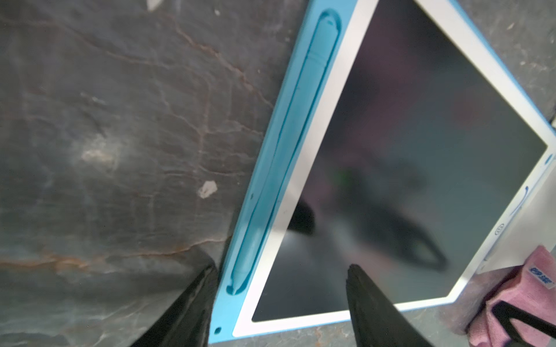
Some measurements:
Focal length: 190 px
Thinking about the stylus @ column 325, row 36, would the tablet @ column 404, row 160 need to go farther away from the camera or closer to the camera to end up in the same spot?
closer
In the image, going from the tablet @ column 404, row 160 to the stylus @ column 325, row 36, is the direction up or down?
up
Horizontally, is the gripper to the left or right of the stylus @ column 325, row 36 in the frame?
left
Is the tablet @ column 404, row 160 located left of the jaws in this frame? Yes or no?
No
